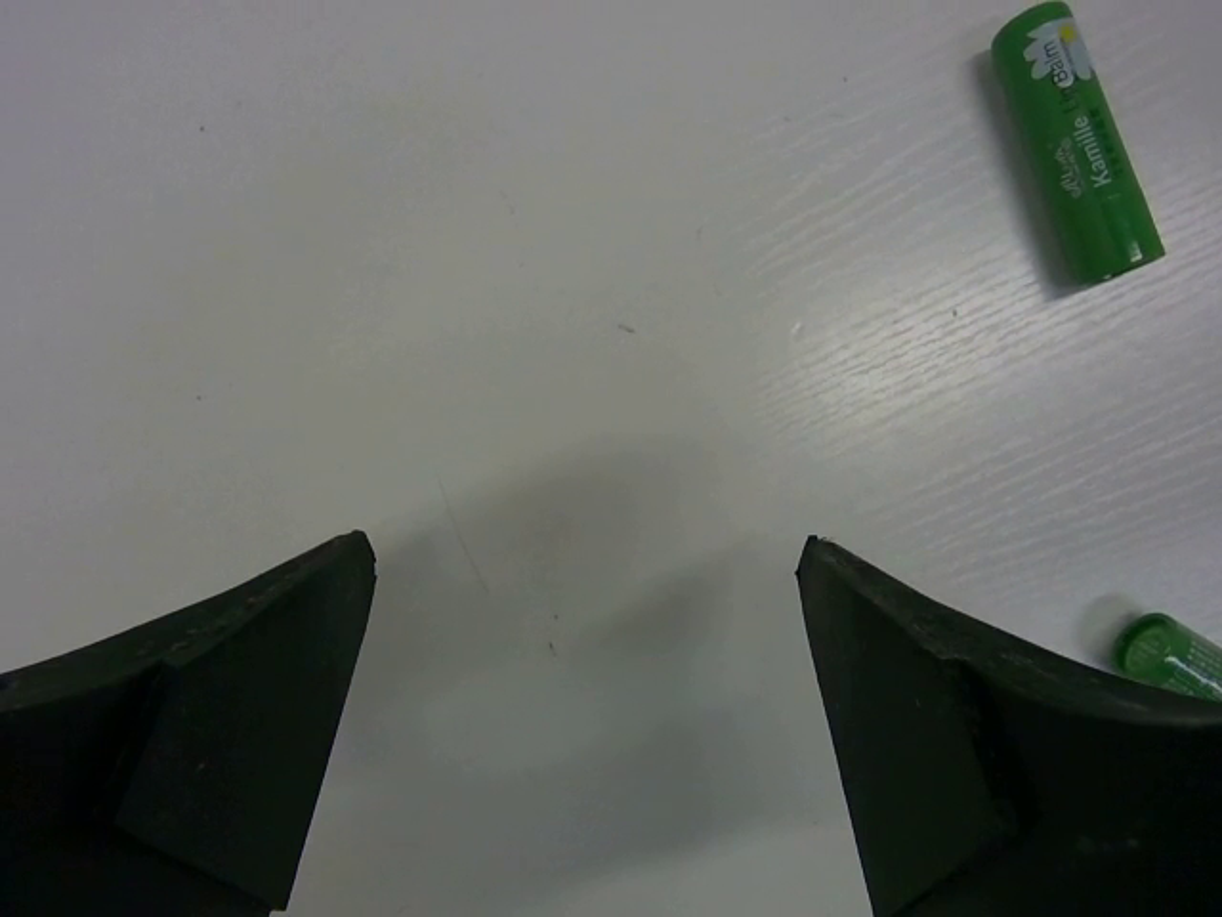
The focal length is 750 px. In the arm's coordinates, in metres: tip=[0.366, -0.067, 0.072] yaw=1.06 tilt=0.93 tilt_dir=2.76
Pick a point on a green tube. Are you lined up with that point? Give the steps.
Green tube: pixel (1045, 71)
Where the gripper would land, going straight down: (629, 536)
Gap right in the picture ≈ 0.106 m
Gap up in the picture ≈ 0.112 m
Picture right, in the arm's axes = (cos(yaw), sin(yaw)) = (cos(1.06), sin(1.06)) = (0.489, 0.872)
Picture up, in the arm's axes = (-sin(yaw), cos(yaw)) = (-0.872, 0.489)
Move = gap right × picture right + gap up × picture up = 0.106 × (0.489, 0.872) + 0.112 × (-0.872, 0.489) = (-0.046, 0.147) m
Target = tip + move = (0.366, -0.067) + (-0.046, 0.147) = (0.320, 0.080) m
Distance to move = √((-0.046)² + 0.147²) = 0.154 m
Lined up (within 0.02 m)? 0.154 ≥ 0.02, so no
